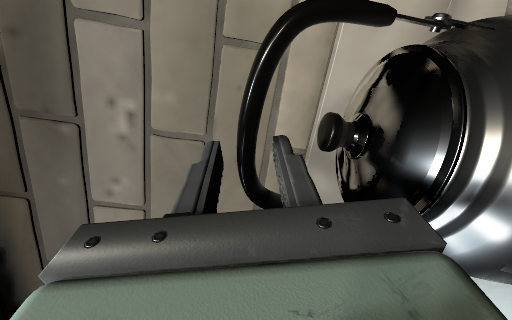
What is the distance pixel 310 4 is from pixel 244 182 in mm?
99

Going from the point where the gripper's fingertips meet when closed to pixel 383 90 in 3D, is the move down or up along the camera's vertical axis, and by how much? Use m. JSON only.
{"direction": "up", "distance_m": 0.032}

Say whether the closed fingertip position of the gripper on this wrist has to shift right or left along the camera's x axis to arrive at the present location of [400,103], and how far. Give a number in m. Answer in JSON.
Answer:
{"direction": "right", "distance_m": 0.077}

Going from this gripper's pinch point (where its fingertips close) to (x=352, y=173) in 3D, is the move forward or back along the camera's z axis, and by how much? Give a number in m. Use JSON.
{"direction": "back", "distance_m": 0.018}

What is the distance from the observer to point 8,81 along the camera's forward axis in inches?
9.33

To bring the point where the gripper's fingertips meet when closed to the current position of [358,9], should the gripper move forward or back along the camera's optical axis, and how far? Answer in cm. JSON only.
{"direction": "back", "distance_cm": 6.3}

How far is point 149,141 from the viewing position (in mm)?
269

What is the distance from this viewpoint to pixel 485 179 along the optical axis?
0.092m

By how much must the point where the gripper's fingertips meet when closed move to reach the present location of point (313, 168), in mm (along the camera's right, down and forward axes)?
(75, 17, 113)

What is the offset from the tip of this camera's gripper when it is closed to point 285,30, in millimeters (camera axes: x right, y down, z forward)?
(19, -51, -61)

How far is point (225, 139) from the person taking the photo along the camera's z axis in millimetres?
270

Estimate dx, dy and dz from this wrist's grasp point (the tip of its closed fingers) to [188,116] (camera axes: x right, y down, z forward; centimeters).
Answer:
(-6.9, -4.2, 9.4)

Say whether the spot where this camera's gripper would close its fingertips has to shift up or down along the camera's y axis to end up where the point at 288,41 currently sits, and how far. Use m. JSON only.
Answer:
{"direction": "up", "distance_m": 0.048}

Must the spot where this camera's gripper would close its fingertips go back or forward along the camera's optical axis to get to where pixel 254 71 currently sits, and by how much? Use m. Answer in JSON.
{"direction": "back", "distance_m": 0.050}

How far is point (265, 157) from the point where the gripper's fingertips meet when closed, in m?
0.123

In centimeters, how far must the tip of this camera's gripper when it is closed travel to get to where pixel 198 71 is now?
12.8

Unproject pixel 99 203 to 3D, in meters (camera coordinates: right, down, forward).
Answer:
(-0.199, 0.055, 0.294)

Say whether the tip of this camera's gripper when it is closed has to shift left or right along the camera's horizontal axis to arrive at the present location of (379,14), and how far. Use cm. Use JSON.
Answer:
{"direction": "right", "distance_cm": 6.1}
